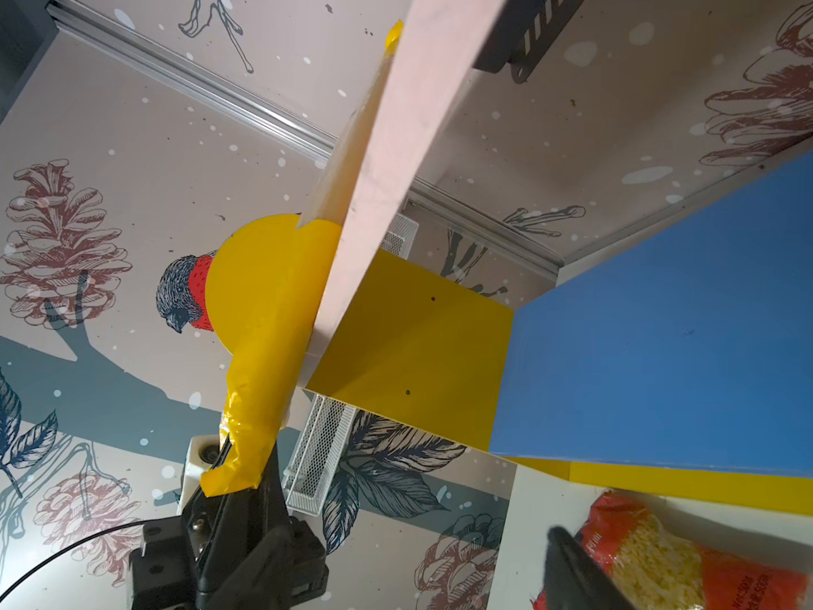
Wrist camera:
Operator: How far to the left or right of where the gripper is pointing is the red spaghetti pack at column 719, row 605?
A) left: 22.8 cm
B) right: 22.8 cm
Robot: B)
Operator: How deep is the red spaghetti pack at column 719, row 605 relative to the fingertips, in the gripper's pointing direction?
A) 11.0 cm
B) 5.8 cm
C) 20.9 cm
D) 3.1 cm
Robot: A)
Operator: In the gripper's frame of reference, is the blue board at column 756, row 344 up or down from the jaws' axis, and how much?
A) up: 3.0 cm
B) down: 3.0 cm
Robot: B)
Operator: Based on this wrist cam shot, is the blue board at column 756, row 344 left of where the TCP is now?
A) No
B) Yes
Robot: A)
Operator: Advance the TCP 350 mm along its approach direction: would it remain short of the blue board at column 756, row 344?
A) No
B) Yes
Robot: A)
